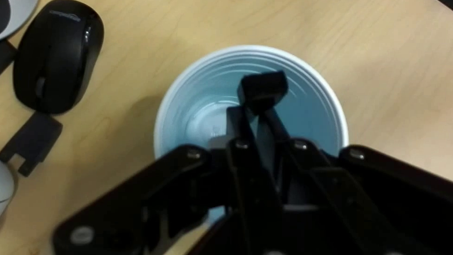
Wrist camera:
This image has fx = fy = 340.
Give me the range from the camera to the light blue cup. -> Approx. 18.0 centimeters
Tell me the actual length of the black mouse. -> Approx. 9.4 centimeters
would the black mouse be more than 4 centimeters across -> Yes
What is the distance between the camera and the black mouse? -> Approx. 26.8 centimeters
